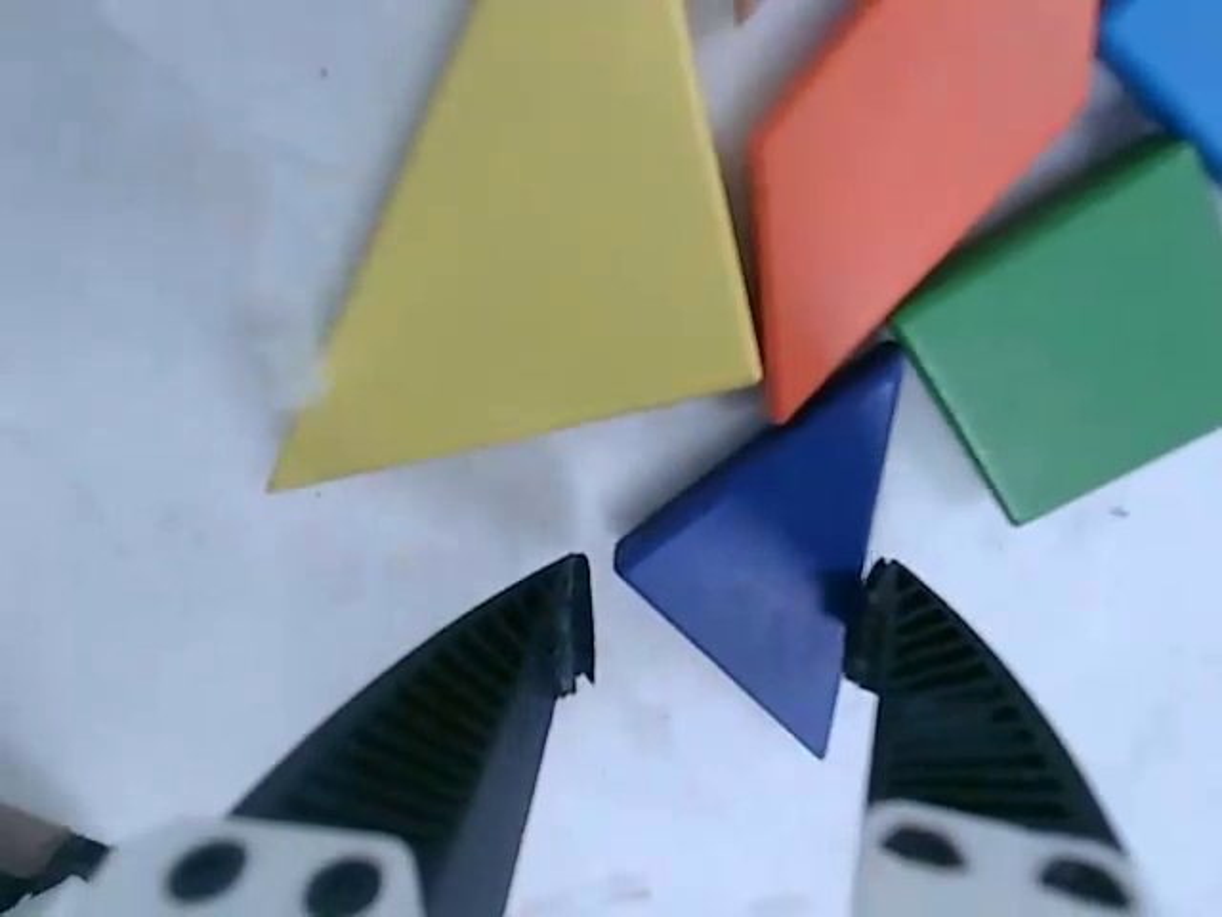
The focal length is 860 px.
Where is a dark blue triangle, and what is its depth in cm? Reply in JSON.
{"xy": [764, 556], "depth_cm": 13.5}
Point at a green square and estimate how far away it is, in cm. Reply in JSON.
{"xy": [1070, 325], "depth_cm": 11.9}
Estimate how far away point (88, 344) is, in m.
0.128
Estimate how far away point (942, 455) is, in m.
0.138
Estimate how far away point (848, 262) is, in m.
0.113
